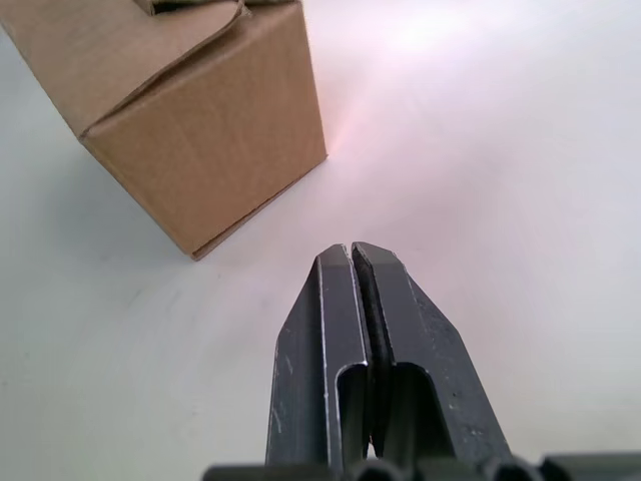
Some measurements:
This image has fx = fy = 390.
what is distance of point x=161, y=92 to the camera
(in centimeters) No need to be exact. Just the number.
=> 10
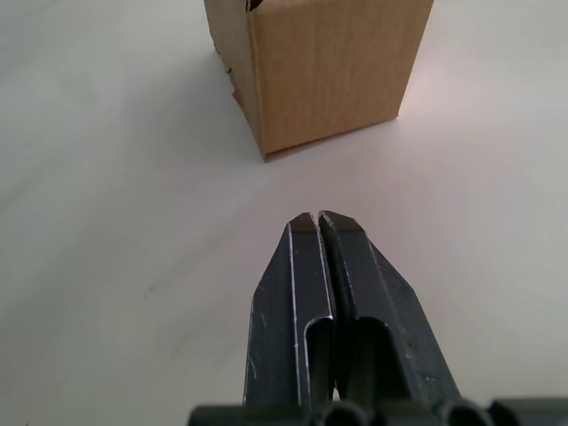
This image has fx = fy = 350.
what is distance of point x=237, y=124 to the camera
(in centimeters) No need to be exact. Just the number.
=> 18
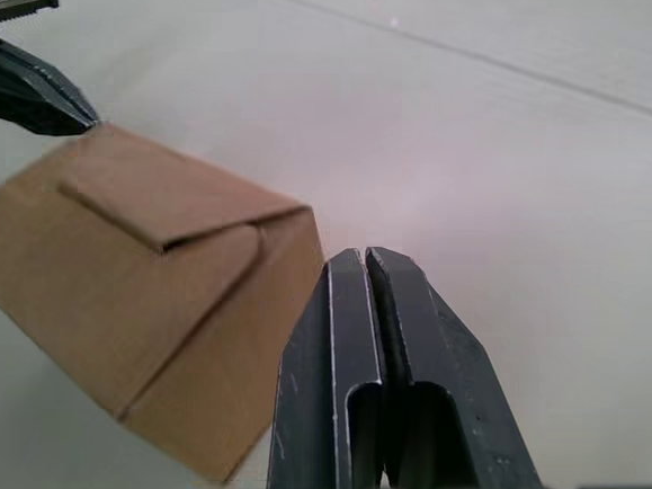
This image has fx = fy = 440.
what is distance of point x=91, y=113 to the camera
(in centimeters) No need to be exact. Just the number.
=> 19
